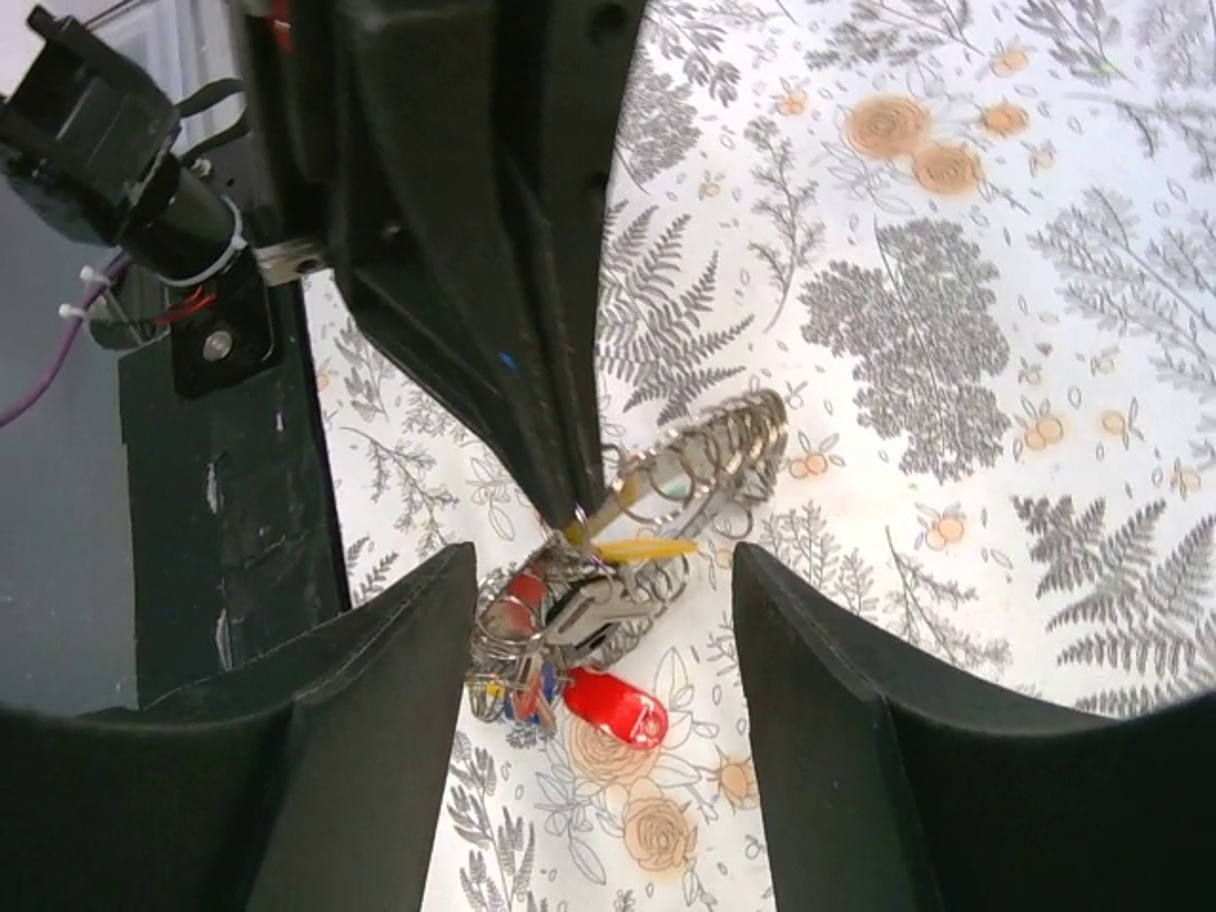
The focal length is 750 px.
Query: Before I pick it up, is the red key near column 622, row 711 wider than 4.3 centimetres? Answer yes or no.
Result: no
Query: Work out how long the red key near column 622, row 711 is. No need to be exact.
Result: 5 centimetres
